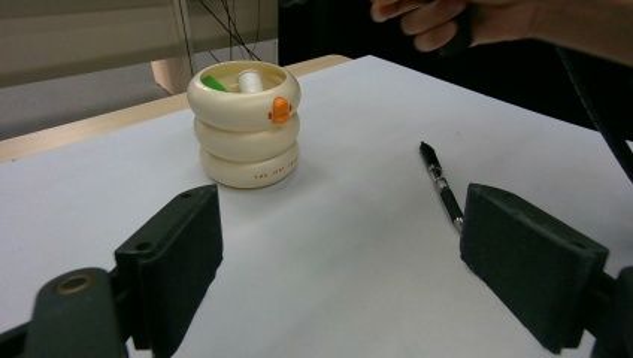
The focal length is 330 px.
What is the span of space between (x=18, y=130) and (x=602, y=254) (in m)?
2.21

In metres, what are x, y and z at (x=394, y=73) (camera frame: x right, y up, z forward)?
(0.149, 0.201, 0.616)

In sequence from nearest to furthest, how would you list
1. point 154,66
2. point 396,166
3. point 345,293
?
point 345,293 → point 396,166 → point 154,66

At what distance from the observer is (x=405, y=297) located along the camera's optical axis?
0.24m

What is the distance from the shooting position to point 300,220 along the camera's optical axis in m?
0.29

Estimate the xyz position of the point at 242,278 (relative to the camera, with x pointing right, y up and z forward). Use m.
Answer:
(-0.055, -0.074, 0.243)

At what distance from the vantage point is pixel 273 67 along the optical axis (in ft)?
1.05

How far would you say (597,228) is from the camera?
1.009ft

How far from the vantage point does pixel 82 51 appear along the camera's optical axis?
1370 millimetres

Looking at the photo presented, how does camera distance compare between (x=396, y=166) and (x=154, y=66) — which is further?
(x=154, y=66)

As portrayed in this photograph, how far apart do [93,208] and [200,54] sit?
1710 millimetres

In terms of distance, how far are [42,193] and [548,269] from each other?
0.38m

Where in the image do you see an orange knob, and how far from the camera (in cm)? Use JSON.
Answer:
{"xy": [279, 109], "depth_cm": 27.2}

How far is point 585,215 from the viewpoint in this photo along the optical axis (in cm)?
32.2

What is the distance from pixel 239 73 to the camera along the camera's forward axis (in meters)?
0.33

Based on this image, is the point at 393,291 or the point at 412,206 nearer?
the point at 393,291

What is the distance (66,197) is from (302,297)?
24.1cm

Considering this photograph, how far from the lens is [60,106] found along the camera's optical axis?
183.6 centimetres
